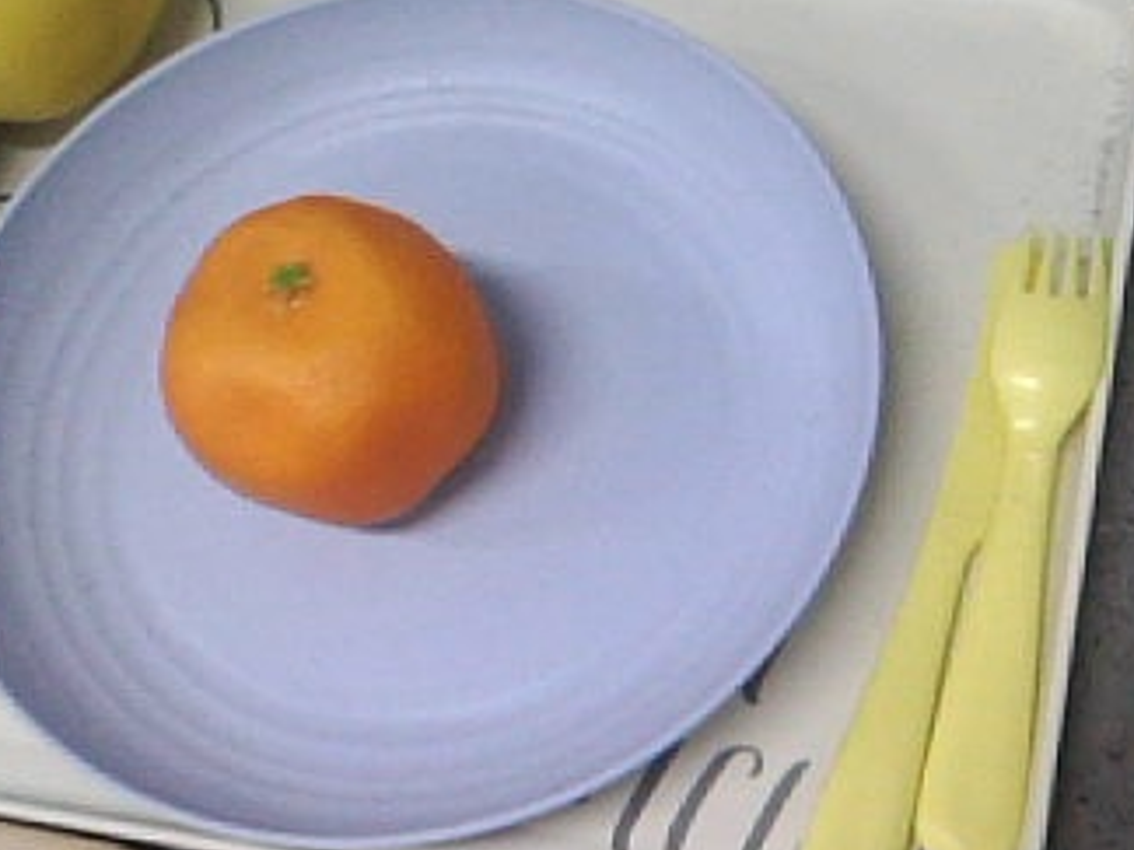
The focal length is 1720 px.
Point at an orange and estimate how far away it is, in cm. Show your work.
Pixel: (334, 348)
Opposite edges: (176, 306), (495, 412)
Size in pixels = √((495 - 176)² + (412 - 306)²) = 336 px
Real size ≈ 7.3 cm
Distance from the camera = focal length · real size / size in pixels = 1720 · 7.3 / 336 = 37.4 cm
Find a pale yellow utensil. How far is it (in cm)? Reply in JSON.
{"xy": [1048, 337], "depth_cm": 39.4}
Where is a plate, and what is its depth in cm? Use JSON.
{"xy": [442, 676], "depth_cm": 40.2}
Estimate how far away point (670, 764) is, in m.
0.386
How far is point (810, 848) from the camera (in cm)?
36.9
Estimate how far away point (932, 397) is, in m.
0.409
